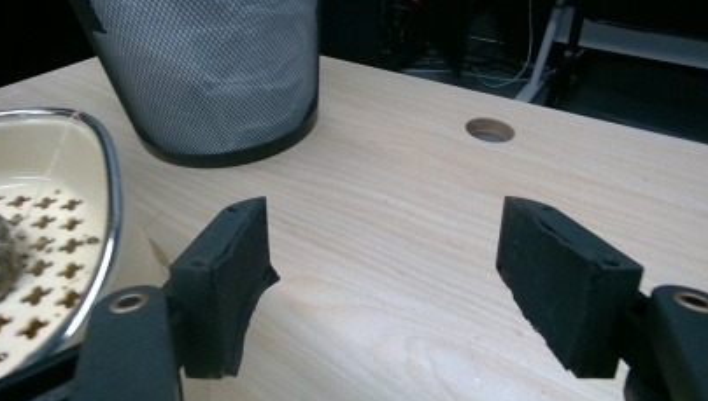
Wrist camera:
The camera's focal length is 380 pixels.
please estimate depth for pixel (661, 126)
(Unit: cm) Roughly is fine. about 80 cm
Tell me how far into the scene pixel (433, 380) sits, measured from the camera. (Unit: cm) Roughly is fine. about 20 cm
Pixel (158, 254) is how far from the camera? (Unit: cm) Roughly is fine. about 26 cm
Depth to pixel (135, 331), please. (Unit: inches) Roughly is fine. about 2 in
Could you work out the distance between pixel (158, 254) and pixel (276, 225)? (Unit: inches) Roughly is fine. about 3 in
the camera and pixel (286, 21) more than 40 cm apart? no
